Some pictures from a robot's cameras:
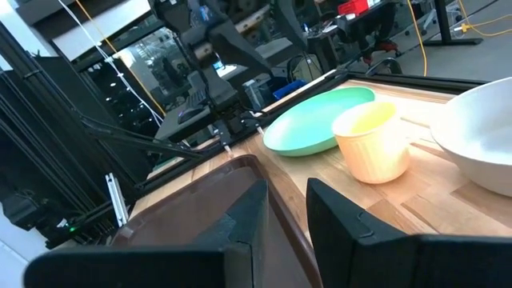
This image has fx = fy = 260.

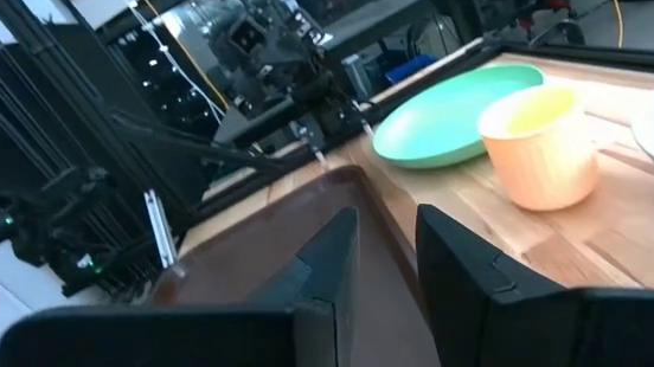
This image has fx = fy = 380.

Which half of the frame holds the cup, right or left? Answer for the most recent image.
right
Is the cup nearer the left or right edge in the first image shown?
right
